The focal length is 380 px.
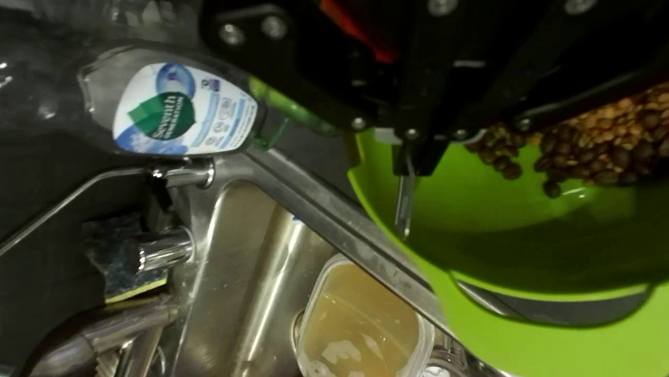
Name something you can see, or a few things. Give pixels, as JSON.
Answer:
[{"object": "thin shiny metal strip", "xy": [404, 207]}, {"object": "small brown beans", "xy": [591, 152]}]

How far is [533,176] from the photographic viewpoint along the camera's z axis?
23.9cm
